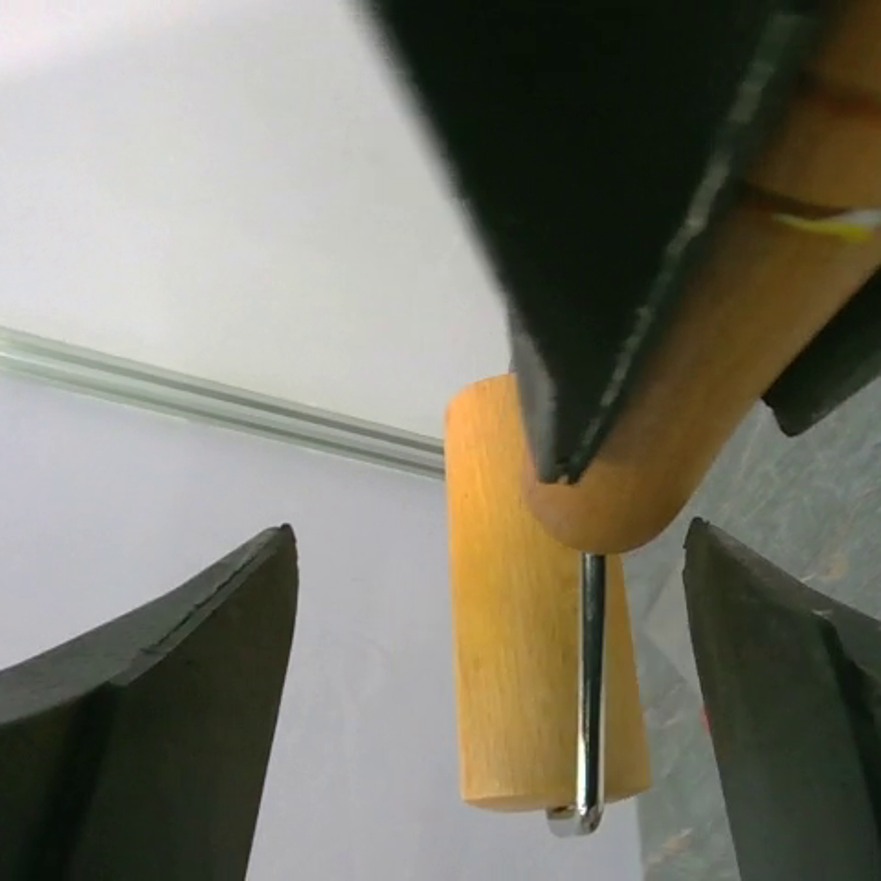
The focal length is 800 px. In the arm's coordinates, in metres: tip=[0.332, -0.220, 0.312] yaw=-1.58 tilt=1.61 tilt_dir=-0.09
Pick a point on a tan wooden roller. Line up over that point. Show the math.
Tan wooden roller: at (511, 564)
Spot straight below the gripper: right of the image
Gap right in the image: about -0.011 m
Gap up in the image: about 0.005 m
Image right, in the arm's axes = (cos(yaw), sin(yaw)) = (cos(-1.58), sin(-1.58)) = (-0.009, -1.000)
Image up, in the arm's axes = (-sin(yaw), cos(yaw)) = (1.000, -0.009)
Move = gap right * image right + gap up * image up = -0.011 * (-0.009, -1.000) + 0.005 * (1.000, -0.009) = (0.005, 0.011) m
Target = tip + move = (0.332, -0.220) + (0.005, 0.011) = (0.337, -0.209) m
Distance to move = sqrt(0.005^2 + 0.011^2) = 0.012 m
Lined up already (within 0.02 m)? 0.012 < 0.02, so yes
